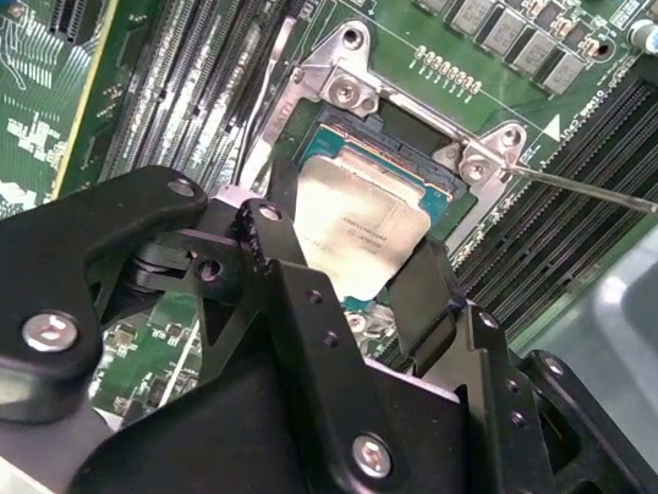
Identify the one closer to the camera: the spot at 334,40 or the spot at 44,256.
The spot at 44,256 is nearer the lens.

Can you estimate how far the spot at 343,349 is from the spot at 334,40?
About 0.090 meters, straight-line.

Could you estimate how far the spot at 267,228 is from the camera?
It's 0.110 meters away.

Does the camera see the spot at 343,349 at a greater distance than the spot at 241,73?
no

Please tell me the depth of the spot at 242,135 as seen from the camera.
Estimated at 0.147 meters.

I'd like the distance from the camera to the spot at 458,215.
Looks like 0.162 meters.

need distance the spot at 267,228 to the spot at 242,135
Close to 0.049 meters.

